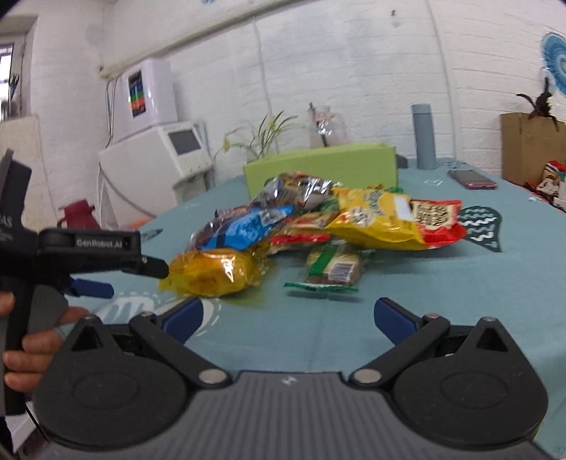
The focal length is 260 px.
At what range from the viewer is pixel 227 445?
0.035m

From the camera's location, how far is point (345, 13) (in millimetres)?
689

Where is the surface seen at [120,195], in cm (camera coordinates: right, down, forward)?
(-72.0, -16.7, 93.8)

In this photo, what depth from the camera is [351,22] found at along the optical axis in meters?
0.700

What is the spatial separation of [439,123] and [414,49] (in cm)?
28.7

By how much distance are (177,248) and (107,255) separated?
0.777 ft

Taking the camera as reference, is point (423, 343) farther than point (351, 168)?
No

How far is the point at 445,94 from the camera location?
0.724m

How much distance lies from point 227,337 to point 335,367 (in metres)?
0.088

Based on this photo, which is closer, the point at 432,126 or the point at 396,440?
the point at 396,440

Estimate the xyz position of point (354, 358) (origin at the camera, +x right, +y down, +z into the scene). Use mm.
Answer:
(40, 78, 151)

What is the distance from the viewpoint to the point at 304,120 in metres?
0.898

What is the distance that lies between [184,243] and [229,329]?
0.255 m

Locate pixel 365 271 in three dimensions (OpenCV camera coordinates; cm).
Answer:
(7.0, 3.5, 24.4)

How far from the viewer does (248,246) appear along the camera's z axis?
25.7cm

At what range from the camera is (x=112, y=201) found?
3.155ft

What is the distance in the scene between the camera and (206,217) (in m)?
0.537

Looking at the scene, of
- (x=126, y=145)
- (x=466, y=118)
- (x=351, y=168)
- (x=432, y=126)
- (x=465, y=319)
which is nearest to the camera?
(x=465, y=319)

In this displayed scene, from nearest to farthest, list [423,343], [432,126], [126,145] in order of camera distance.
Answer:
[423,343], [432,126], [126,145]

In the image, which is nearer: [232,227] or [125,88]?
[232,227]

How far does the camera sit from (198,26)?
79.2cm

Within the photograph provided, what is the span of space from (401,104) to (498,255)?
30.15 inches

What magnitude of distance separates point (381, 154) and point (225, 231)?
29.8 centimetres
